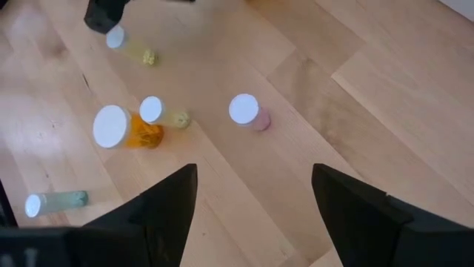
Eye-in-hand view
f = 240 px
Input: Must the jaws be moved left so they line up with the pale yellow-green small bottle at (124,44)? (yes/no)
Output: yes
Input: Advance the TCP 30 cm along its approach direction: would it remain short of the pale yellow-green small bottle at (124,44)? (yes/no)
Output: no
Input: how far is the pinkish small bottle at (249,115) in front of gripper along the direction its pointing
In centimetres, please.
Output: 9.9 cm from the fingertips.
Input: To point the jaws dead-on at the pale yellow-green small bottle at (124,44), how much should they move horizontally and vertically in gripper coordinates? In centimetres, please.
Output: It's 13.5 cm left and 5.4 cm up.
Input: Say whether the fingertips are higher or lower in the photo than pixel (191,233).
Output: The fingertips are higher in the photo.
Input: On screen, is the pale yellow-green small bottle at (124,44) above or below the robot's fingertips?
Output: The pale yellow-green small bottle at (124,44) appears above the robot's fingertips in the camera image.
